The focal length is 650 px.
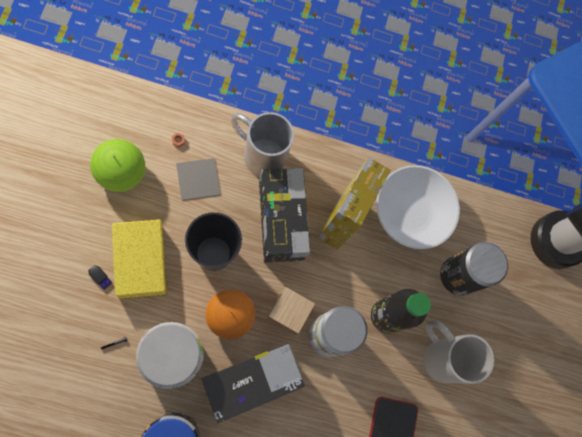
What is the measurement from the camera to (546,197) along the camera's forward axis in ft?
6.758

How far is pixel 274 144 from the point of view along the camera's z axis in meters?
1.075

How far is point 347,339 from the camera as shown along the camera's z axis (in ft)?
2.940

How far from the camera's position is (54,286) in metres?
0.987

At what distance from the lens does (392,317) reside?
3.001ft

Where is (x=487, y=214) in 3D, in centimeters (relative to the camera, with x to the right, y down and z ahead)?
(33.3, -0.7, 109.5)

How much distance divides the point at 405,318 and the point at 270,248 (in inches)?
8.71

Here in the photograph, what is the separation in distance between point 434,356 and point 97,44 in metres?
1.487

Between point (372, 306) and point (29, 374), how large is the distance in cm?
51.5

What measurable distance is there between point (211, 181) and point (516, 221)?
1.697 ft

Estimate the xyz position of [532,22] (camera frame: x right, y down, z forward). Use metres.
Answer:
(0.829, -0.672, 2.206)

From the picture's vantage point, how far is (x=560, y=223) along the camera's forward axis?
1.042 meters

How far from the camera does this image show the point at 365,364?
101.2 centimetres

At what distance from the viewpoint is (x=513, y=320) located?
1.057m

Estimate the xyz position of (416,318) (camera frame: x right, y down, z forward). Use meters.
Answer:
(0.173, 0.138, 0.893)

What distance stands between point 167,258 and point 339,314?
0.289 meters

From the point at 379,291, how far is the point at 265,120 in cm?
32.5

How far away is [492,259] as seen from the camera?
0.948 meters
